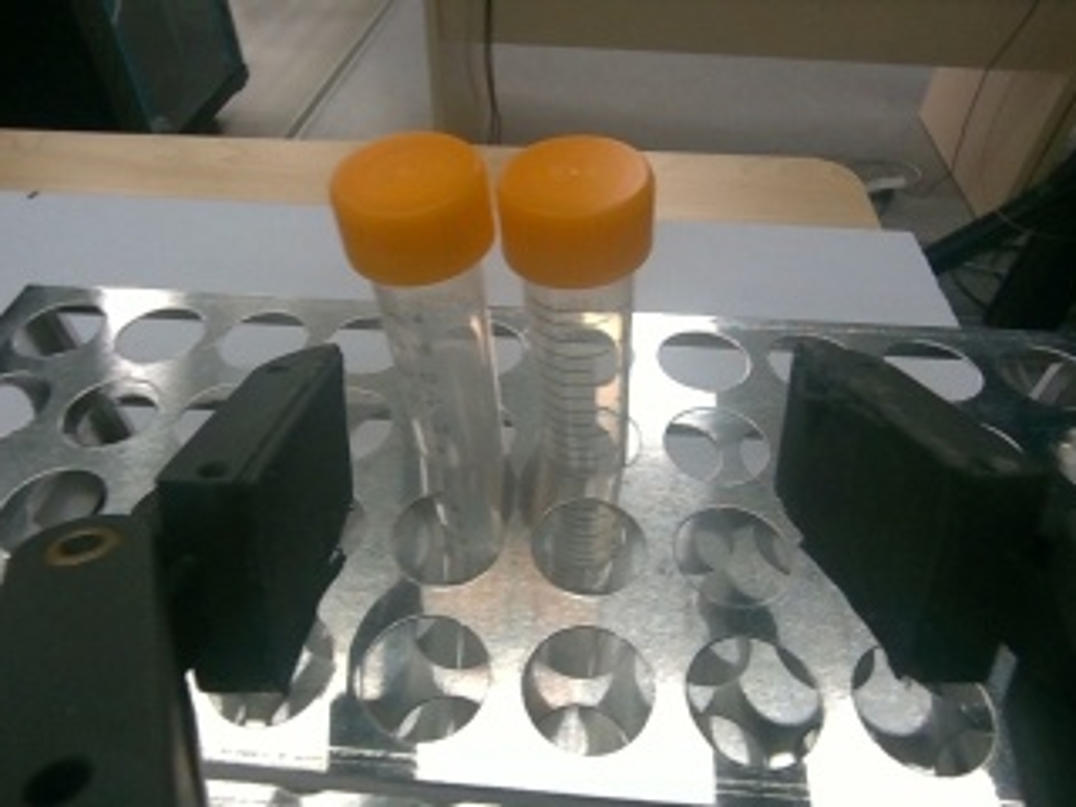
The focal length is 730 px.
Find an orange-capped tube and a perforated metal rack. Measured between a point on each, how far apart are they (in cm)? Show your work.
Orange-capped tube: at (411, 210), depth: about 9.0 cm
Perforated metal rack: at (680, 680), depth: about 10.5 cm
Offset across the image: about 7.4 cm
Depth offset = 10.5 - 9.0 = 1.5 cm
Total distance = sqrt(offset across the image^2 + depth offset^2) = sqrt(7.4^2 + 1.5^2) = 7.6 cm
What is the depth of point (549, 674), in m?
0.106
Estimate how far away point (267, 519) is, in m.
0.074
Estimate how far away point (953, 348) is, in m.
0.154
